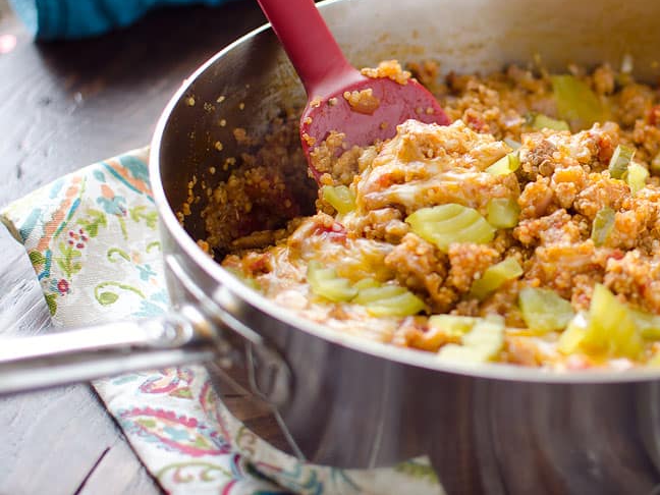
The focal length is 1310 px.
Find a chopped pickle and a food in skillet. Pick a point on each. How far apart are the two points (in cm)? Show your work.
Chopped pickle: pixel (450, 225), depth ~ 44.8 cm
Food in skillet: pixel (587, 225), depth ~ 45.7 cm
Offset in the image plane ~ 4.7 cm
Depth offset = 45.7 - 44.8 = 0.9 cm
Straight-line distance = sqrt(offset in the image plane**2 + depth offset**2) = sqrt(4.7**2 + 0.9**2) = 4.8 cm
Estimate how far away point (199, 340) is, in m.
0.376
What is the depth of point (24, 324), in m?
0.467
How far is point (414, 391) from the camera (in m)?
0.353
